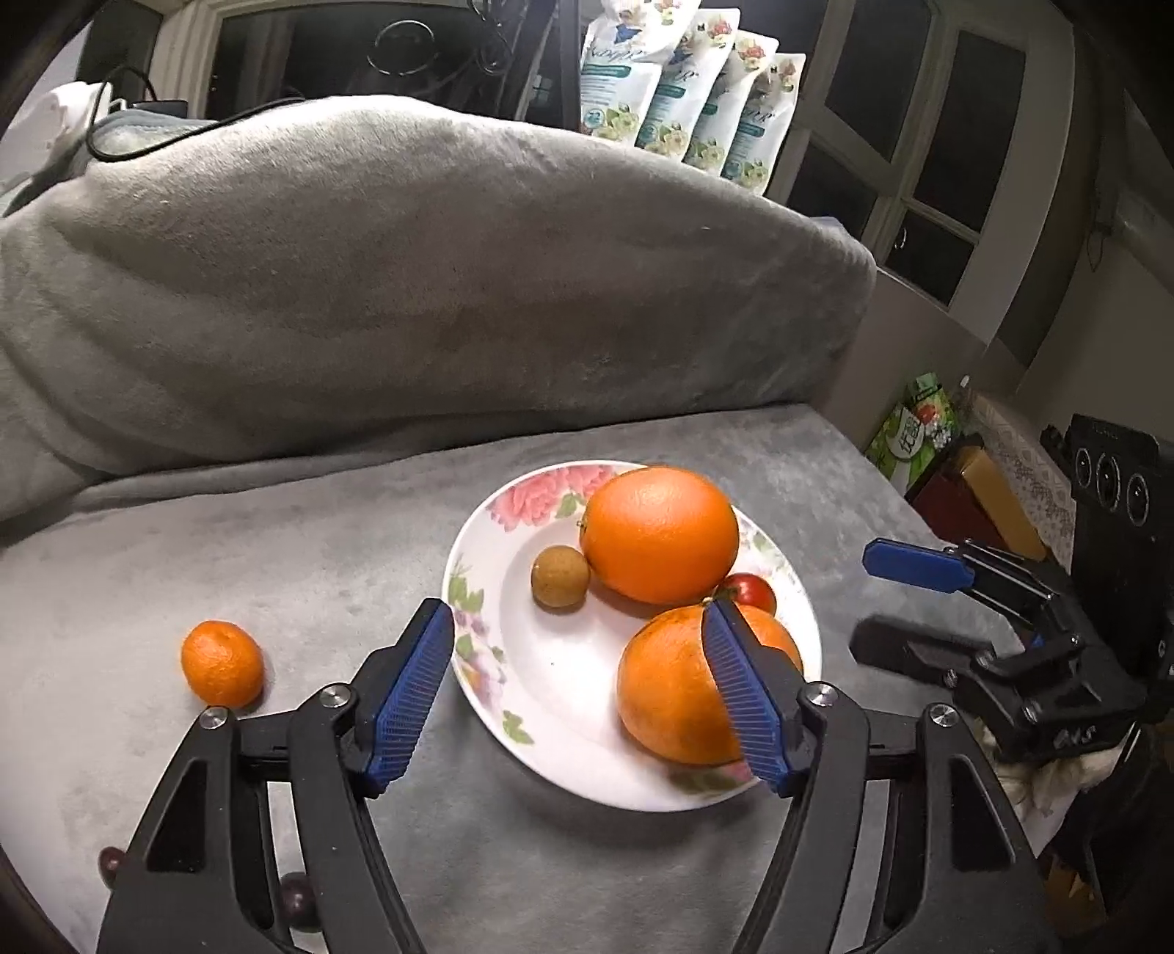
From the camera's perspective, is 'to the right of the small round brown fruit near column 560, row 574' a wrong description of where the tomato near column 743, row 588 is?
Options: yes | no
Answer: no
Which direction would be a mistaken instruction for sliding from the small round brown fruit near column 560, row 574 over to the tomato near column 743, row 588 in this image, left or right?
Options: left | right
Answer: left
